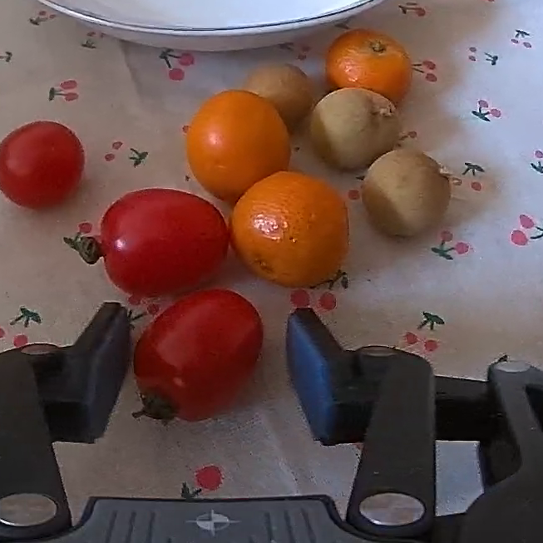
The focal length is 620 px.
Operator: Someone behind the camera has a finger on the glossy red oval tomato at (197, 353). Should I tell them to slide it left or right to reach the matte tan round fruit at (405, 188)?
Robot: right
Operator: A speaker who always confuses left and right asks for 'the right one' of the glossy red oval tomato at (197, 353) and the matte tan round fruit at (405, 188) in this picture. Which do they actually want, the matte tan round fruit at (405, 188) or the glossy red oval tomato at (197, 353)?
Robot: the glossy red oval tomato
